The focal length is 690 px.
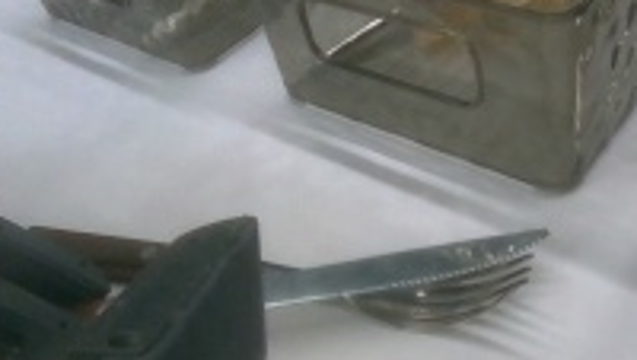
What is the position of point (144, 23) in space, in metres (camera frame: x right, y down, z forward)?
(-0.086, -0.079, 0.373)

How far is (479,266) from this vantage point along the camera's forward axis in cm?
22.6

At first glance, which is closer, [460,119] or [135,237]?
[460,119]

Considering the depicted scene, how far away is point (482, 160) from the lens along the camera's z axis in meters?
0.265

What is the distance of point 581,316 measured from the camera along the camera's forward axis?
8.28 inches

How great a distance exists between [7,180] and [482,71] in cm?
22.7

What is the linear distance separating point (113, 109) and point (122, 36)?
0.056 m

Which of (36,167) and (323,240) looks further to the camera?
(36,167)

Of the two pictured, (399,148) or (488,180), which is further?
(399,148)

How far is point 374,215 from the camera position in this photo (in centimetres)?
26.7

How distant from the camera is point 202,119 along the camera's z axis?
13.50 inches

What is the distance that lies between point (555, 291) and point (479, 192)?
0.181ft

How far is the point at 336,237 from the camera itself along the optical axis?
264 millimetres

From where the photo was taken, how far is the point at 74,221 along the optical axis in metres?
0.309

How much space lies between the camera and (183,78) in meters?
0.374

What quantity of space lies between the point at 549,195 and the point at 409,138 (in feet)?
0.214

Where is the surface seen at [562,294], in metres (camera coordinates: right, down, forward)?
(0.080, 0.038, 0.218)
